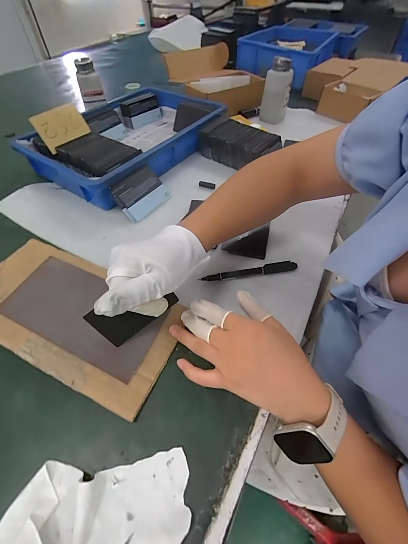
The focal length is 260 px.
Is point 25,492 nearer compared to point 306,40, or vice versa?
point 25,492

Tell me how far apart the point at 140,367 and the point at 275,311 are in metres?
0.17

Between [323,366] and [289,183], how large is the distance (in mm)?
266

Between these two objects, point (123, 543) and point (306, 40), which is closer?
point (123, 543)

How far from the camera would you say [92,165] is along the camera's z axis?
44.2 cm

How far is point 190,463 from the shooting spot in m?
0.23

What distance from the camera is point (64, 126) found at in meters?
0.47

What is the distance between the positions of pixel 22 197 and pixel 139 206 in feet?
0.64

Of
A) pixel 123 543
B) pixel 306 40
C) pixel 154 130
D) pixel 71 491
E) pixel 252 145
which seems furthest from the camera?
pixel 306 40

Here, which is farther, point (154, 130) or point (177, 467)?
point (154, 130)

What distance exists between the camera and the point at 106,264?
0.36 m

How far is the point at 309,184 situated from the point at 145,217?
252 millimetres

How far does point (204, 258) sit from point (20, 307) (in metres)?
0.23

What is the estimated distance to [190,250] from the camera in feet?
0.86

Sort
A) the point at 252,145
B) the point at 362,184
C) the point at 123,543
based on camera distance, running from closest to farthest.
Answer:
the point at 123,543
the point at 362,184
the point at 252,145

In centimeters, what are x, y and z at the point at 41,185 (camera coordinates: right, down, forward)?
(-28.8, -15.3, 45.7)

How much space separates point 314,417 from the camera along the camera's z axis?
0.22 meters

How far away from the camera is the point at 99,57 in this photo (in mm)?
982

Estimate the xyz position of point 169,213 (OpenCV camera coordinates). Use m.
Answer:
(-0.059, -0.099, 0.437)

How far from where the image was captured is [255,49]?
0.75 m

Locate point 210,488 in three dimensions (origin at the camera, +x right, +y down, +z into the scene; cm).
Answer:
(0.5, 18.1, 21.5)

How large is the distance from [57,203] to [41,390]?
1.004 ft

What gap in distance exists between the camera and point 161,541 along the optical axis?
19.1 cm
